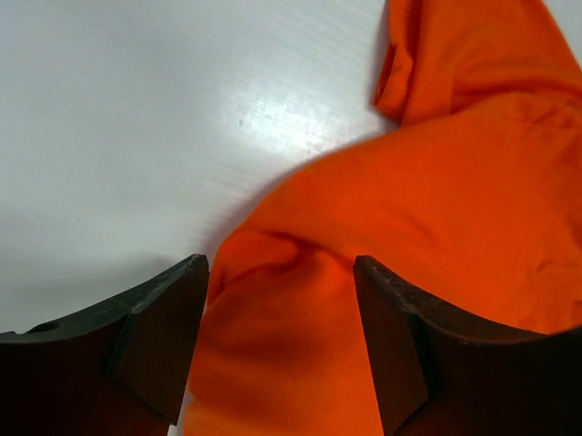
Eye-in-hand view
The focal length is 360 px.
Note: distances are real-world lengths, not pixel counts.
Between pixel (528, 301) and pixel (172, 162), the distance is 24.2 cm.
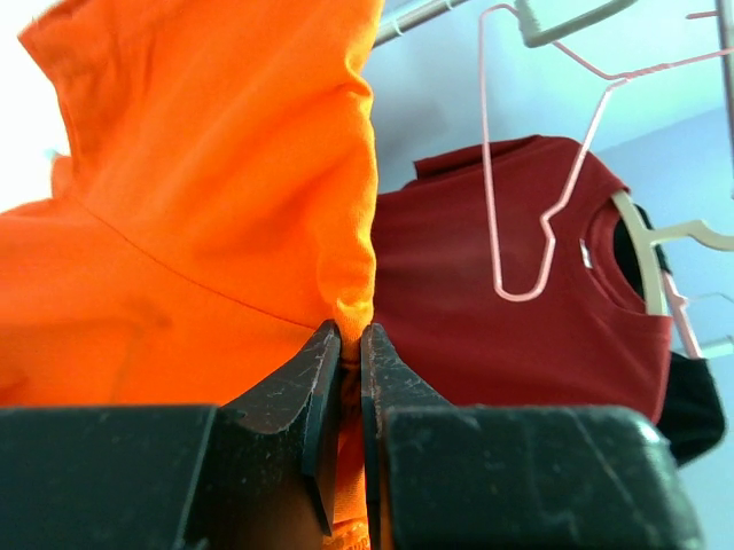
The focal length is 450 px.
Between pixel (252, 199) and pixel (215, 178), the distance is 1.9 cm.
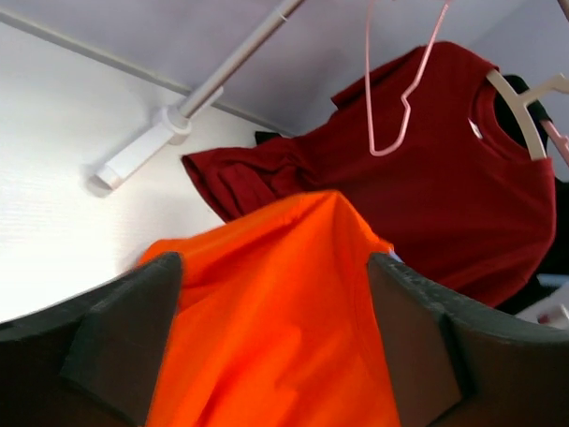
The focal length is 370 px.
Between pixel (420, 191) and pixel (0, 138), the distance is 53.3 cm.
